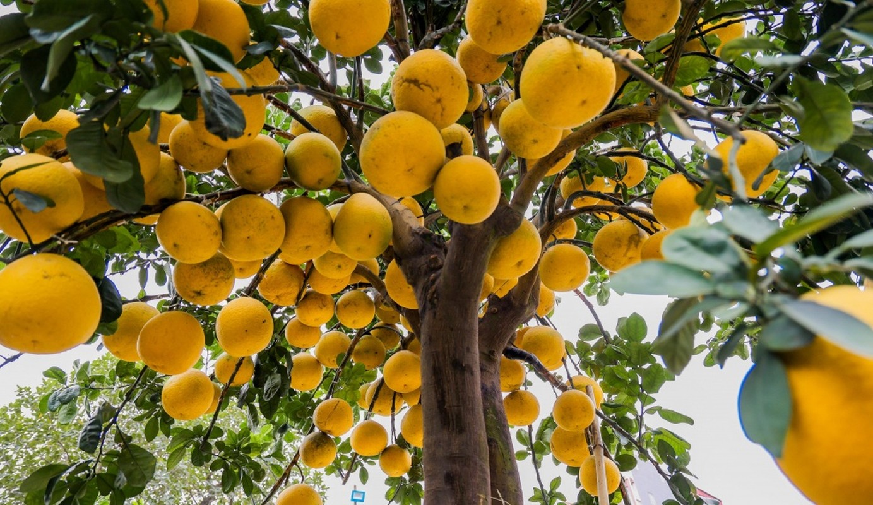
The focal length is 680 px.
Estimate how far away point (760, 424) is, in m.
0.477
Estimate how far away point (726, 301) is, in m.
0.465
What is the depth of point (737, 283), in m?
0.464
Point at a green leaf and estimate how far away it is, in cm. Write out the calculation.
Position in the image: (766, 403)
Edge pixels: (765, 351), (774, 456)
Size in the image = √((774 - 765)² + (456 - 351)²) = 105 px
Physical size ≈ 7.5 cm
Distance from the camera = focal length × physical size / size in the image = 680 × 7.5 / 105 = 48.6 cm
